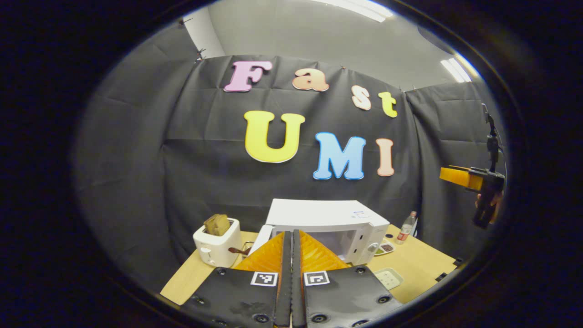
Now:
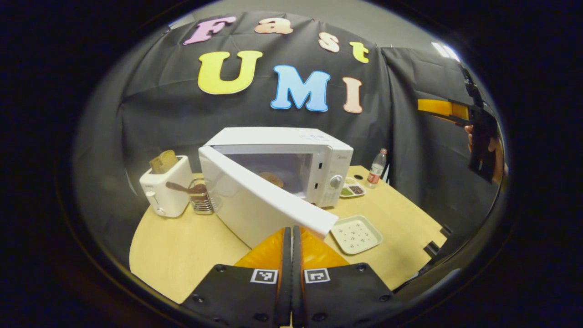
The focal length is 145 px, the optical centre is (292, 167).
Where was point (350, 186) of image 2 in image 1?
[382, 245]
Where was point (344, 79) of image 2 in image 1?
[377, 141]
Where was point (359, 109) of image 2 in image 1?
[391, 172]
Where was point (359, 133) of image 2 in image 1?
[391, 195]
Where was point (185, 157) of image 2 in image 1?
[236, 221]
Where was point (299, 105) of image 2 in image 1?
[338, 175]
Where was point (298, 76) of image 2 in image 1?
[337, 144]
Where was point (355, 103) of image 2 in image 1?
[387, 165]
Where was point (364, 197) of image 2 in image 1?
[393, 253]
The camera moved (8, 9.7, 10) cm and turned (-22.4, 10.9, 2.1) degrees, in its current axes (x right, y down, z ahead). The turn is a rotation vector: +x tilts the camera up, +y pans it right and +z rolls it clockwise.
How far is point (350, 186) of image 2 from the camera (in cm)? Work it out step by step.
In image 1: (382, 245)
Lens distortion: too large to triangulate
Depth ≈ 68.4 cm
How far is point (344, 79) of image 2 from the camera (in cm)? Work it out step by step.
In image 1: (377, 141)
Lens distortion: too large to triangulate
Depth ≈ 77.0 cm
